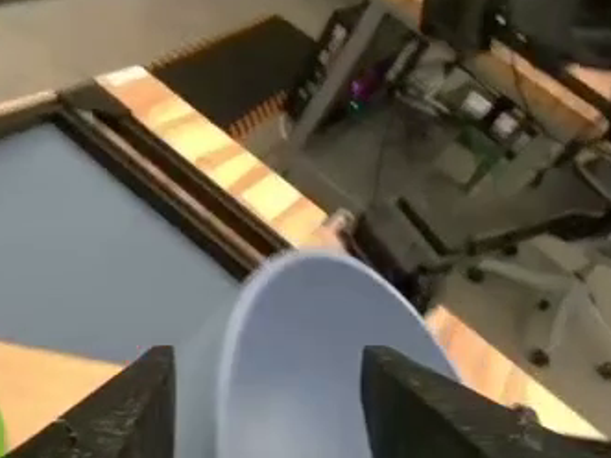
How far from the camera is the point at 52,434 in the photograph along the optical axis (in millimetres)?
66

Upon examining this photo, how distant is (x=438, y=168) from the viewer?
95.35 inches

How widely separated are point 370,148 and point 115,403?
85.86 inches

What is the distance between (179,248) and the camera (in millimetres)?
568

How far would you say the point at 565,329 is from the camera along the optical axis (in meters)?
2.458

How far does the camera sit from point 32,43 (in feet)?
6.586

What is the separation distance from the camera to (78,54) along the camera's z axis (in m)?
2.099

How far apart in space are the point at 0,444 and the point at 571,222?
0.602 meters

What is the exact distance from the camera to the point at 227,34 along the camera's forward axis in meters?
2.748

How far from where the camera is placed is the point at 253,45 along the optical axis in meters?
2.783

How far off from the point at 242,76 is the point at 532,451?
8.353 ft

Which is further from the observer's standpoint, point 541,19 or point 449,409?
point 541,19

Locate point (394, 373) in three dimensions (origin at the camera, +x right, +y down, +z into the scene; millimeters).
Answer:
(13, 22, 94)

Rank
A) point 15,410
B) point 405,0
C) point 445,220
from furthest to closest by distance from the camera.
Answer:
point 405,0
point 445,220
point 15,410

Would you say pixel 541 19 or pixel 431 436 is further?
pixel 541 19

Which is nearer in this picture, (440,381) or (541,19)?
(440,381)

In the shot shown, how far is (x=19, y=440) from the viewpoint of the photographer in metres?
0.217

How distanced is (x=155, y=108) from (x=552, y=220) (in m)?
0.446

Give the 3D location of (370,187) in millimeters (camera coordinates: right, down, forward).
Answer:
(201, -133, 2022)

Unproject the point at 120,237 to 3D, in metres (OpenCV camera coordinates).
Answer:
(-0.172, 0.007, 0.538)

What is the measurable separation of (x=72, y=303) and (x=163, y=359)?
1.302ft

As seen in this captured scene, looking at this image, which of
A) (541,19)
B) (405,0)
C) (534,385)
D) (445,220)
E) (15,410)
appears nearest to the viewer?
(15,410)

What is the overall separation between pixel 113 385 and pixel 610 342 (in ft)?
9.204
